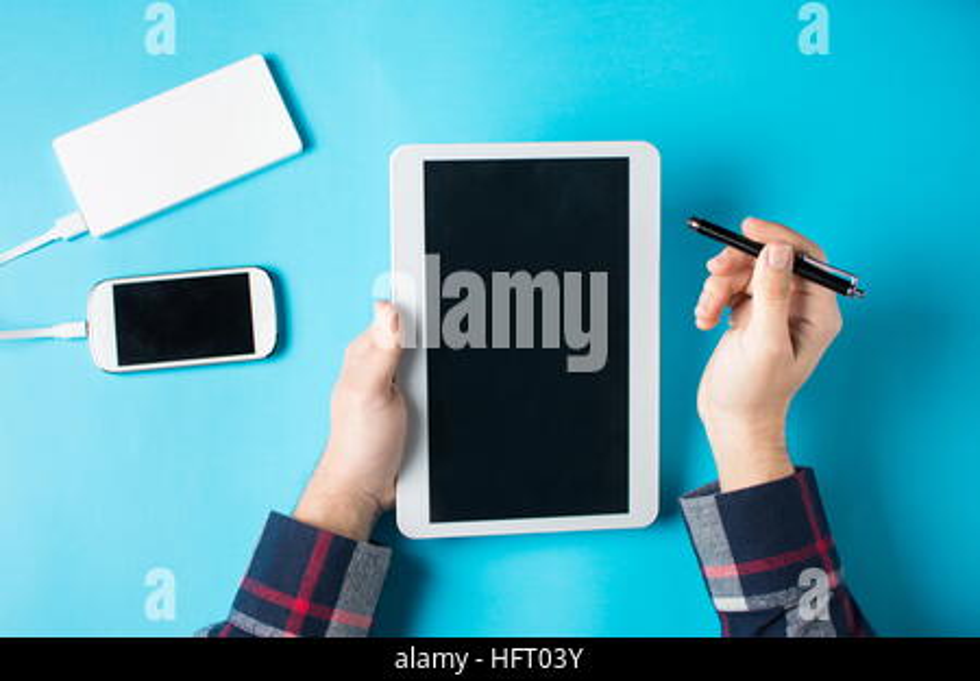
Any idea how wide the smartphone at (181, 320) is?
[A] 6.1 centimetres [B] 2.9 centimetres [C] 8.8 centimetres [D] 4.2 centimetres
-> [A] 6.1 centimetres
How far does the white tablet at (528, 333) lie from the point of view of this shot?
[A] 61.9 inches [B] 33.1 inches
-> [B] 33.1 inches
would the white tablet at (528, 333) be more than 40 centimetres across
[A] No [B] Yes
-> [A] No
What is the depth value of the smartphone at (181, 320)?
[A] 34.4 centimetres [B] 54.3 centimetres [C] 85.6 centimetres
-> [C] 85.6 centimetres
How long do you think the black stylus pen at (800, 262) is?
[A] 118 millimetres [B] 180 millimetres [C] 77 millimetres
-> [A] 118 millimetres
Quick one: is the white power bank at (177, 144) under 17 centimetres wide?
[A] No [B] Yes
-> [B] Yes
